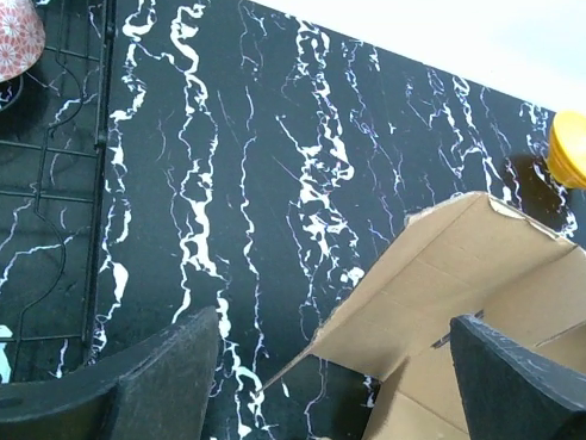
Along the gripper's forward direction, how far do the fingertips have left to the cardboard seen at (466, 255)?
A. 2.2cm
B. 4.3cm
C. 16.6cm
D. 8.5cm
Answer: D
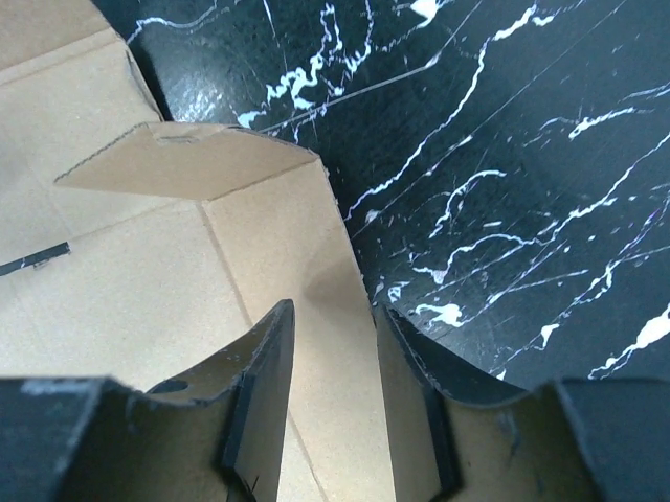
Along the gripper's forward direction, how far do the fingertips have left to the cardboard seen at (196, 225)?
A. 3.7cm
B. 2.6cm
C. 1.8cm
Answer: A
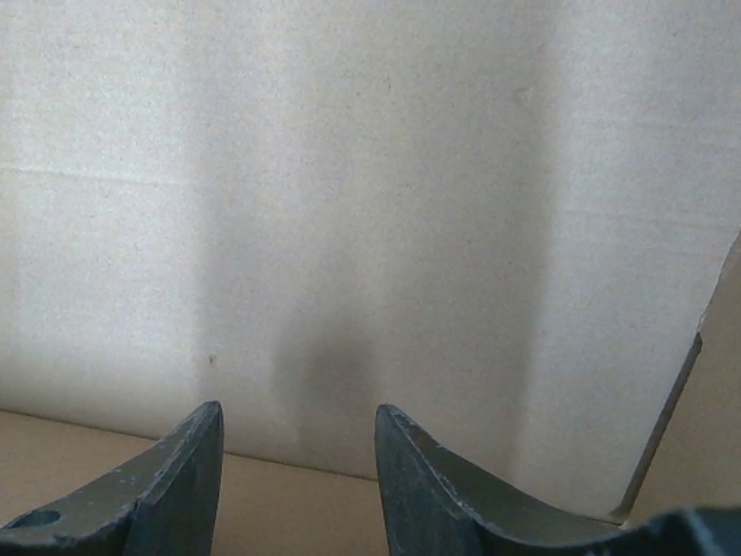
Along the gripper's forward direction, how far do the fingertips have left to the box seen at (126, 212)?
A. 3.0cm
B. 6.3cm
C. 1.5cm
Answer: B
